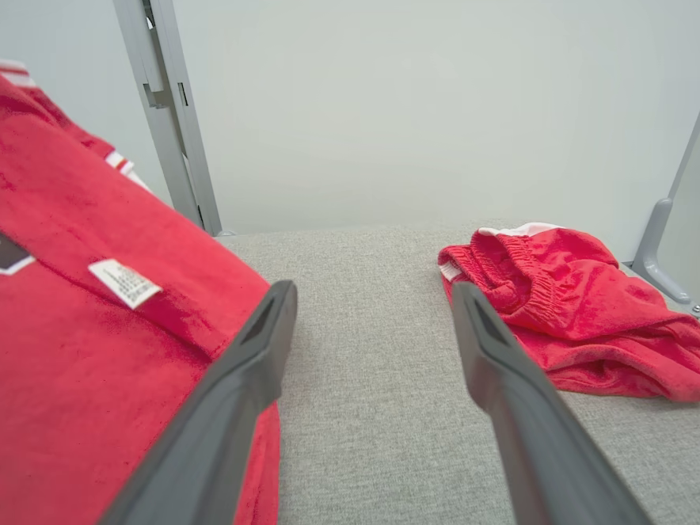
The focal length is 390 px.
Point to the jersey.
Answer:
[11, 334]

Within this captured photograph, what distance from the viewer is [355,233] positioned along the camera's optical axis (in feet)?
1.438

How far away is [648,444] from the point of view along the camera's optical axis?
0.692ft

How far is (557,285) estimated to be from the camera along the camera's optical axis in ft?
0.880

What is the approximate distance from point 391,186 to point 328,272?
43.0 centimetres

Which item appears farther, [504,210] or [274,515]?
[504,210]

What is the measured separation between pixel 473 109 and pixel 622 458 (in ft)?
2.057

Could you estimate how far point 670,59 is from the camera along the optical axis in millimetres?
684

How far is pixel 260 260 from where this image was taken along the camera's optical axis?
15.26 inches

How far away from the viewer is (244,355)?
0.265ft

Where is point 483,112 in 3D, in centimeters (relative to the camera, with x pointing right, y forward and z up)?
(24.3, 69.9, 27.4)

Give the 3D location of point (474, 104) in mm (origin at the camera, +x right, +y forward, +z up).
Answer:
(225, 691, 284)

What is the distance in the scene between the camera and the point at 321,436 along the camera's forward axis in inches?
8.59

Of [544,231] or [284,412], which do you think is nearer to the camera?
[284,412]

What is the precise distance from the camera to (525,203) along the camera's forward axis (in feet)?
2.639

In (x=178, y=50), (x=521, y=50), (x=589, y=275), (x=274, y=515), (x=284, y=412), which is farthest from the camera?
(x=521, y=50)

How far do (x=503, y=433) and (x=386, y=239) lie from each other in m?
0.357

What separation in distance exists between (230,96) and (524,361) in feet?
2.220
